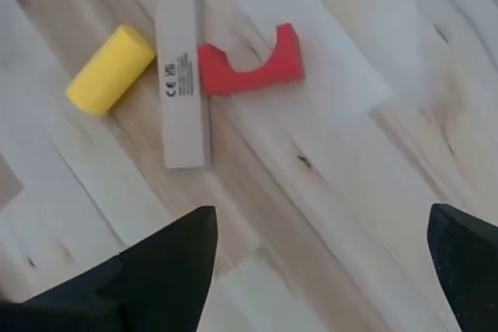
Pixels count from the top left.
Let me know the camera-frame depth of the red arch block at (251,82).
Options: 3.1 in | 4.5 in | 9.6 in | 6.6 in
9.6 in
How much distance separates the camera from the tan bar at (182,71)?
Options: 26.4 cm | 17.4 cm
26.4 cm
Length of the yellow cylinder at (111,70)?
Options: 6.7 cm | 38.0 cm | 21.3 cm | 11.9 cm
6.7 cm
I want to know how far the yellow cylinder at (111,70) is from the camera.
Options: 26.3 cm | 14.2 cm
26.3 cm
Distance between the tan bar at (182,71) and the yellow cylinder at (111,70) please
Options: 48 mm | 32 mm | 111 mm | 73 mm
48 mm
